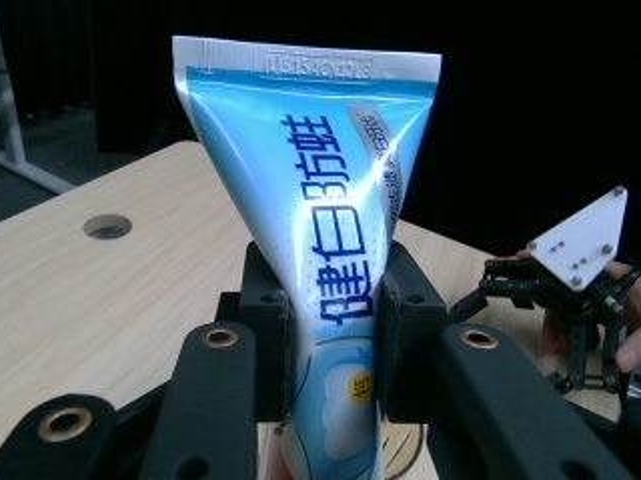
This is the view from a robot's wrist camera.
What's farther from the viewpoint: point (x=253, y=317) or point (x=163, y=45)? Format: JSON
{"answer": "point (x=163, y=45)"}
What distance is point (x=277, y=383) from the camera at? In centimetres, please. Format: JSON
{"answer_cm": 8}
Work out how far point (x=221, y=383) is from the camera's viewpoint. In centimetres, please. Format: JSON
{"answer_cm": 6}
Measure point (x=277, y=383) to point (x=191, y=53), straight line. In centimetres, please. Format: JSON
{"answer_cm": 7}
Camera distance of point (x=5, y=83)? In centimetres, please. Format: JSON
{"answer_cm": 143}
